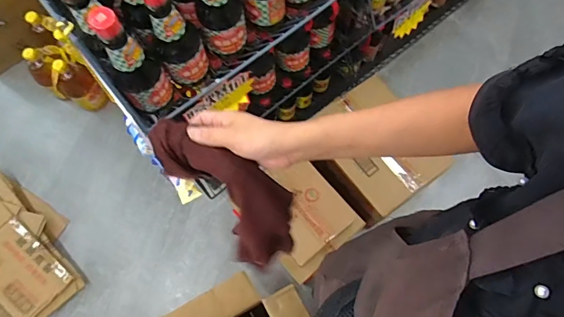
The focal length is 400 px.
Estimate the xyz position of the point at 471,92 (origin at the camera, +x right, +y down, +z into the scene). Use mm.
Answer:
(188, -66, 398)

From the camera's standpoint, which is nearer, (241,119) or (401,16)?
(241,119)

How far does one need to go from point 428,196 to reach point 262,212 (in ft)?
3.237

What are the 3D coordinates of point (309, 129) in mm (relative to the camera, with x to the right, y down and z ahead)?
(28, -30, 414)

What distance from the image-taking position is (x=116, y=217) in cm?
142.8

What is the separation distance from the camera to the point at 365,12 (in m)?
1.025

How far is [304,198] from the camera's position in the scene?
112.0 centimetres

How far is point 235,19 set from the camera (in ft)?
2.498

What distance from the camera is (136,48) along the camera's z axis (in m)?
0.634

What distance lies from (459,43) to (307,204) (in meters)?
0.944

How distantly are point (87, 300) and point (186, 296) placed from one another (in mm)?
330

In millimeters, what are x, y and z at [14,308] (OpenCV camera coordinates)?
(-850, 476, 1272)

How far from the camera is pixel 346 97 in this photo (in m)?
1.244

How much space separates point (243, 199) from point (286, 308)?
2.395 ft

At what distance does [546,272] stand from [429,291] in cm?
7.3

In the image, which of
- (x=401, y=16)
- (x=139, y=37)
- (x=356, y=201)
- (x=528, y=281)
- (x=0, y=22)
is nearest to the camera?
(x=528, y=281)

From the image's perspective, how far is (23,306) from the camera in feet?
4.196

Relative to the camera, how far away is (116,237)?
4.634 feet

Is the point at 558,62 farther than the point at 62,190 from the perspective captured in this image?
No

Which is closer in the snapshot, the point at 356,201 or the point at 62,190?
the point at 356,201

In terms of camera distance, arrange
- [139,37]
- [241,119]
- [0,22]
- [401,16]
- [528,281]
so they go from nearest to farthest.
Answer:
[528,281]
[241,119]
[139,37]
[401,16]
[0,22]

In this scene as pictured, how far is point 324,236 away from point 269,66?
1.603 feet

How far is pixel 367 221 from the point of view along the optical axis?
1237mm
